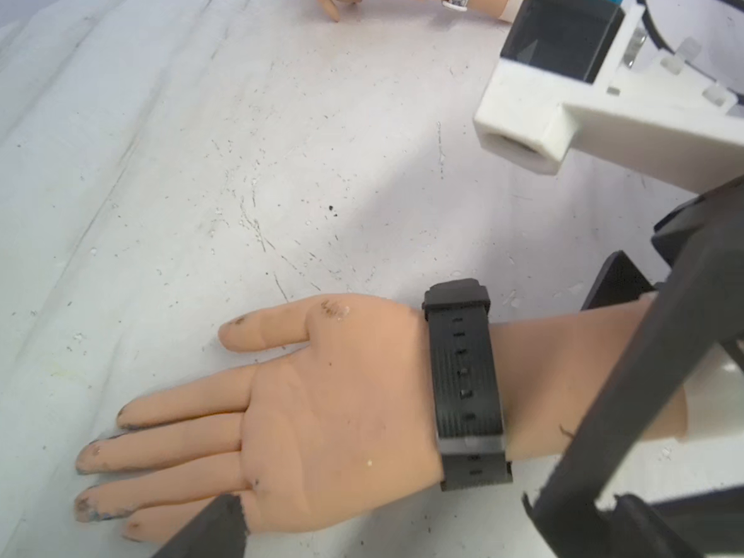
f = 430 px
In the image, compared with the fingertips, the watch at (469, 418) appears higher.
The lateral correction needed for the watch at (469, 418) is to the right.
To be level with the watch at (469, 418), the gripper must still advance 0.05 metres.
